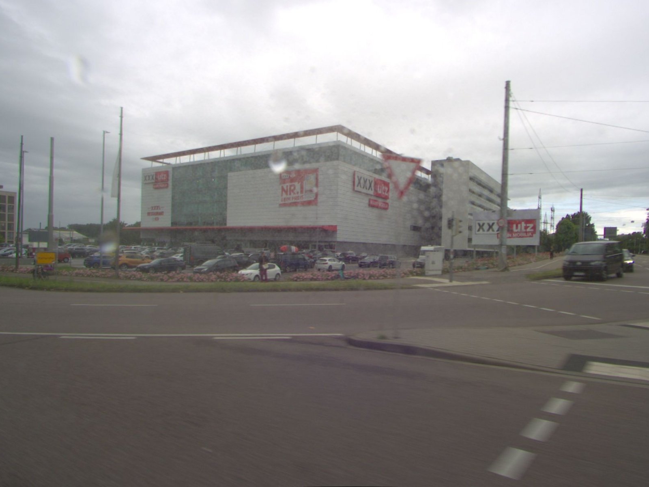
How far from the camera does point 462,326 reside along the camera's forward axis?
328 inches

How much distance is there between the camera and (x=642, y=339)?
6.74m

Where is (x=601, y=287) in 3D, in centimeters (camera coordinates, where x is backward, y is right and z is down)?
(-1649, 1198, 184)

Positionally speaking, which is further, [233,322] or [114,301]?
[114,301]

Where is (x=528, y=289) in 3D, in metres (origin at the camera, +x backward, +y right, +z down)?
(-16.09, 8.51, 1.86)

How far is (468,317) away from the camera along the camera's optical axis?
951cm

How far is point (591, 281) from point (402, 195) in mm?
17559

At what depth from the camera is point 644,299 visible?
1232 centimetres

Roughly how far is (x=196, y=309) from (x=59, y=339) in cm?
422

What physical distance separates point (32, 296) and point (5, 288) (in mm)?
6486

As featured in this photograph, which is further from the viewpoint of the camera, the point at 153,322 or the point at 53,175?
the point at 53,175

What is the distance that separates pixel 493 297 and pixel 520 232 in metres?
38.3

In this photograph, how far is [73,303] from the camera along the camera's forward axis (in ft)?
44.1

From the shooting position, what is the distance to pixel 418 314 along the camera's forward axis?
10074 millimetres

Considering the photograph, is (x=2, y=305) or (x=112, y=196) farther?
(x=112, y=196)

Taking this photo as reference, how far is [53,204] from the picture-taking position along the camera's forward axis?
31.0 m

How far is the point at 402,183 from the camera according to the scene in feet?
21.9

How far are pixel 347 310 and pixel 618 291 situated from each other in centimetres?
1155

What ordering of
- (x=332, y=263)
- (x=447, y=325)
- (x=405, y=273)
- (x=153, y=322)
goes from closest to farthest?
(x=447, y=325)
(x=153, y=322)
(x=405, y=273)
(x=332, y=263)

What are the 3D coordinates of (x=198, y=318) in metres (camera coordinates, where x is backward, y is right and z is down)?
(-9.76, -3.02, 1.75)

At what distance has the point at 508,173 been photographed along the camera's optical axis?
2512 cm

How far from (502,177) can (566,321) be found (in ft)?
60.4

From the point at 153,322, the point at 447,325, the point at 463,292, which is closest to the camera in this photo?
the point at 447,325
